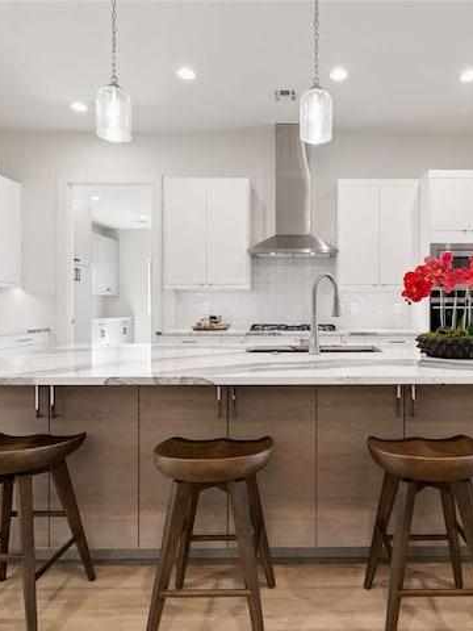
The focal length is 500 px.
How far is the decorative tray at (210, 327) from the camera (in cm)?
494.3
